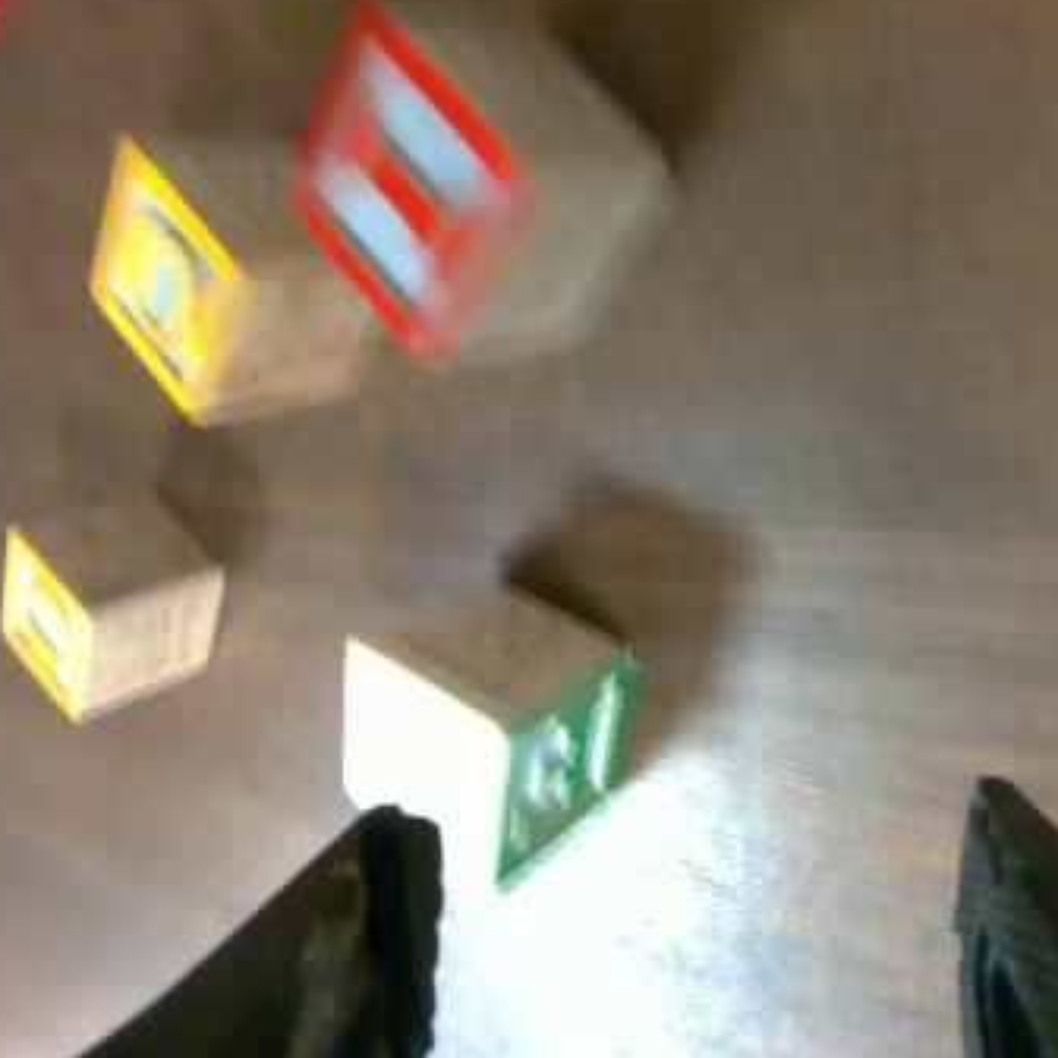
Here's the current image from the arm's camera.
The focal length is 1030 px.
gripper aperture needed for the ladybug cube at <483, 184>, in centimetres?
4.4
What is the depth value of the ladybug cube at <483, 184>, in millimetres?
113
